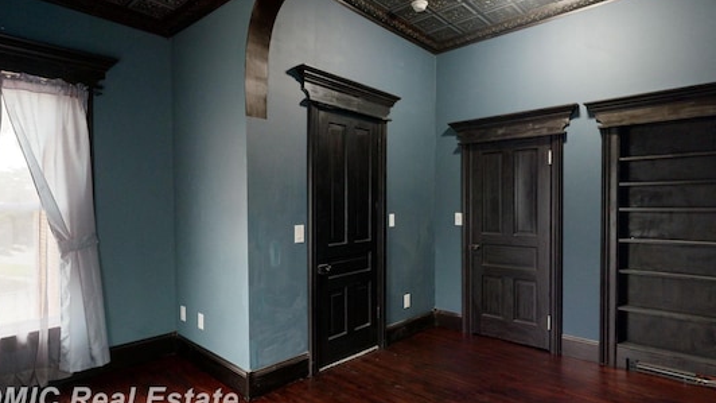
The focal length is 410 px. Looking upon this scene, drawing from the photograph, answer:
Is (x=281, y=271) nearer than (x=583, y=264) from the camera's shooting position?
Yes

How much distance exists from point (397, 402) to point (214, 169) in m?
2.21

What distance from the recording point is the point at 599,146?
3.65 metres

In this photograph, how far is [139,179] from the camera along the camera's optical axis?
3.53 metres

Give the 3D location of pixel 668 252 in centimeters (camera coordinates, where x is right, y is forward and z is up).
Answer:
(260, 350, -43)

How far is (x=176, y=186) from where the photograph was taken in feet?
12.1

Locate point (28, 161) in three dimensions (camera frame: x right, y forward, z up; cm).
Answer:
(-235, 290, 29)

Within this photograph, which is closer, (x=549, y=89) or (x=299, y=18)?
(x=299, y=18)

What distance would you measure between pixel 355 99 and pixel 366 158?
0.54 m

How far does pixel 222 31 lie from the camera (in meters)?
3.18

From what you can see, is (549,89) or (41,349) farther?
(549,89)

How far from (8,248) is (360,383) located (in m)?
2.73

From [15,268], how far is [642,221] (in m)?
4.97

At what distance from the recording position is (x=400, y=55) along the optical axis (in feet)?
13.9

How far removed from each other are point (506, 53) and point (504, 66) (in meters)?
0.13

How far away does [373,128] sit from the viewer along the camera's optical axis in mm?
3902

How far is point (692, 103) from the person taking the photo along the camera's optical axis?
3221 mm

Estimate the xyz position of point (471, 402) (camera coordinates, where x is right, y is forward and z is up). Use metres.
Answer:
(0.80, 2.89, -1.40)

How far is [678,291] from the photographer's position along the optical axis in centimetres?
345

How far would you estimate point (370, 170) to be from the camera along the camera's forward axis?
152 inches

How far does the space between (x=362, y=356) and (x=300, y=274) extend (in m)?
1.07
